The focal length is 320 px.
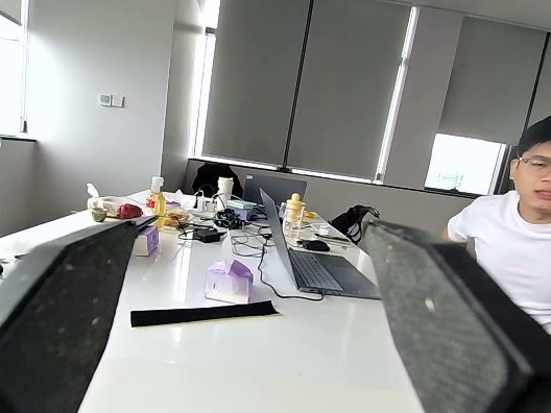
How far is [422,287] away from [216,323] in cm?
56.5

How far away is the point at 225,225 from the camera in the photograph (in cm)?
128.1

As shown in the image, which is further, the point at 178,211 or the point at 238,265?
the point at 178,211

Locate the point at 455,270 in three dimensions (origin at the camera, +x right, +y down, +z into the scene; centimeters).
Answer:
(3.7, 1.3, 6.7)

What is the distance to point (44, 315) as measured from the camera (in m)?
0.060

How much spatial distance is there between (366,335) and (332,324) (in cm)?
6.7

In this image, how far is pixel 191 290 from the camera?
69.7cm

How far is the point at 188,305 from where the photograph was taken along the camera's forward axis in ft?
2.071

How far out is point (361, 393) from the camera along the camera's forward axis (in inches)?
18.16

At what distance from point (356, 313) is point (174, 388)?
0.438 metres

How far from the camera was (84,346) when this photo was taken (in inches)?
2.85

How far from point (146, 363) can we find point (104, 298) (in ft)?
1.449

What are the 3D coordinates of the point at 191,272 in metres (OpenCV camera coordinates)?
(-0.216, 0.170, 0.798)

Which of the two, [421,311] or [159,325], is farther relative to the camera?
[159,325]

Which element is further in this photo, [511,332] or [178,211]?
[178,211]

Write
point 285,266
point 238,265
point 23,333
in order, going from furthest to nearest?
point 285,266, point 238,265, point 23,333

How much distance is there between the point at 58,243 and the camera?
2.74 inches

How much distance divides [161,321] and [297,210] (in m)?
0.848

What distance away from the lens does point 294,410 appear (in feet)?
1.344

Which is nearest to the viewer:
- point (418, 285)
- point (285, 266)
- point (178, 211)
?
point (418, 285)

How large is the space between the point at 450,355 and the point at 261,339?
0.536 meters

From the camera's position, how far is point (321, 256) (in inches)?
43.39

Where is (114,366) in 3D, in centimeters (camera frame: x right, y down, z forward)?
(-22.4, 22.3, 42.8)
